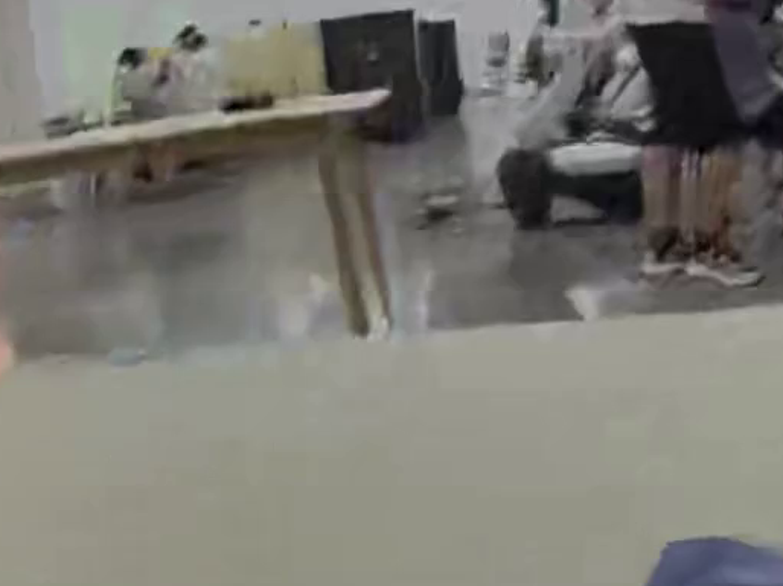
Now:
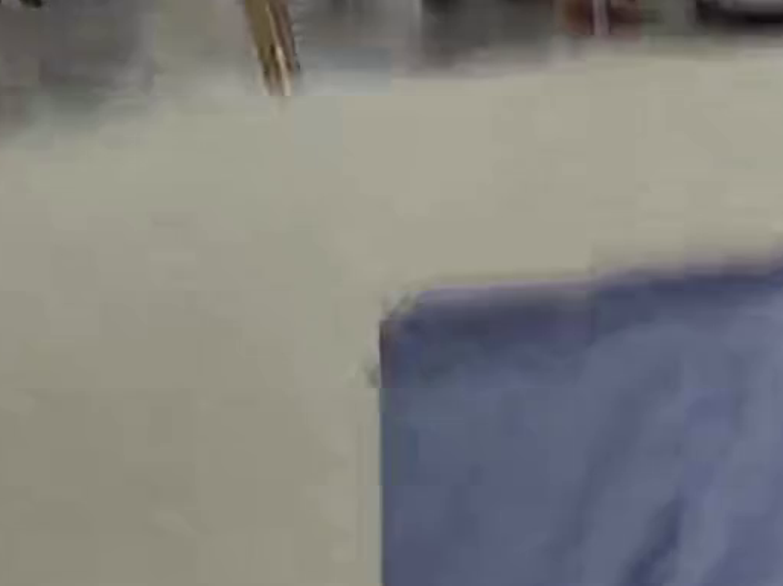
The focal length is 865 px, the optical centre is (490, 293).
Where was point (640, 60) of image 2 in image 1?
[723, 321]
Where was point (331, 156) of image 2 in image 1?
[399, 425]
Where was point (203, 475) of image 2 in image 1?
out of view
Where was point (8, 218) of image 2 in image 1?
[69, 455]
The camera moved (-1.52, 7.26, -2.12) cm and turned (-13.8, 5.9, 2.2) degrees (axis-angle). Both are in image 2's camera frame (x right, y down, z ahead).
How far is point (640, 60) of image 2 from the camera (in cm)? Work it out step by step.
Match in image 1: (723, 321)
Lens distortion: too large to triangulate
Depth by eye ≈ 111.3 cm
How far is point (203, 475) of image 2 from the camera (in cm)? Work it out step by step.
Match in image 1: out of view, so can't triangulate
Depth by eye ≈ 44.8 cm
